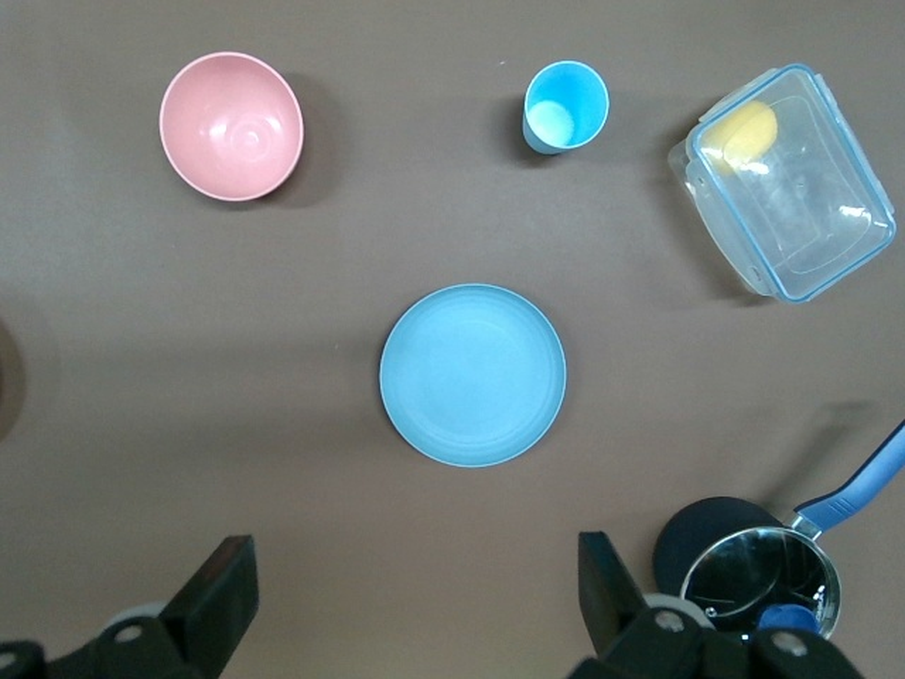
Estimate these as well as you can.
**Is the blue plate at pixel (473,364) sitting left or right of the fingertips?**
right

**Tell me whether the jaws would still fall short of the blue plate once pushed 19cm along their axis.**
yes

